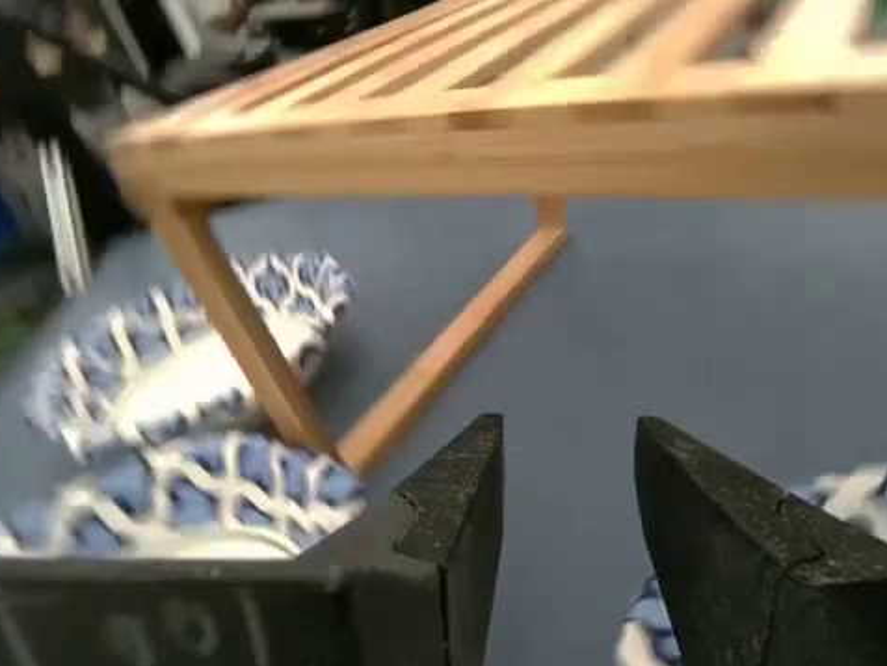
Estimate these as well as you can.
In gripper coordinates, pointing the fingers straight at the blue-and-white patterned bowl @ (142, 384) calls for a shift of 23.1 centimetres to the left and 9.6 centimetres down.
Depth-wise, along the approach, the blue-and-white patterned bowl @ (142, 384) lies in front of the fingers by 22.8 centimetres.
